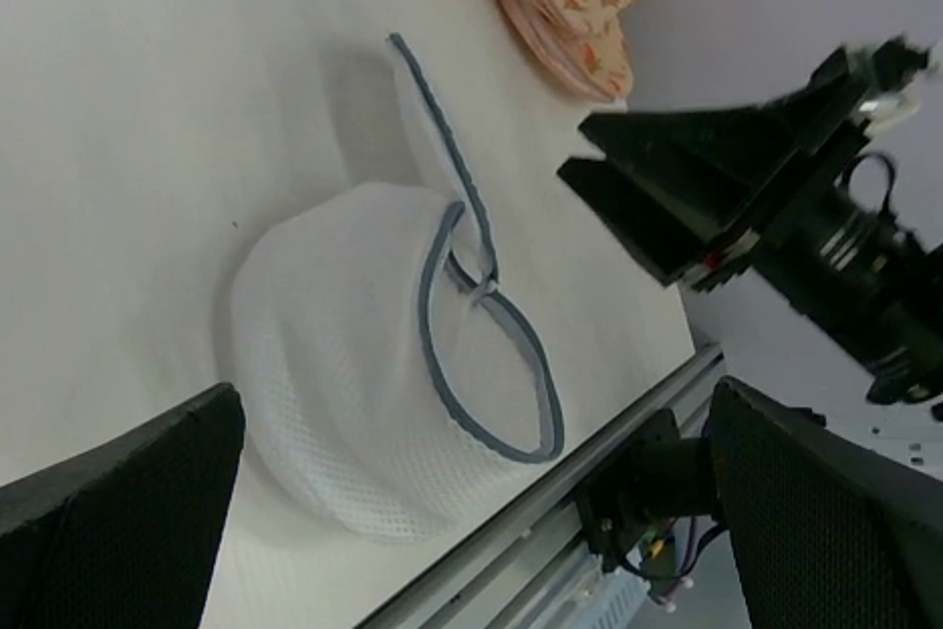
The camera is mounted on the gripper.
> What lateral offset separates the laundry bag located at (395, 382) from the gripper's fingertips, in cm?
Left by 3.1 cm.
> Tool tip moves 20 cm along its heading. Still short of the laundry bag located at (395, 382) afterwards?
No.
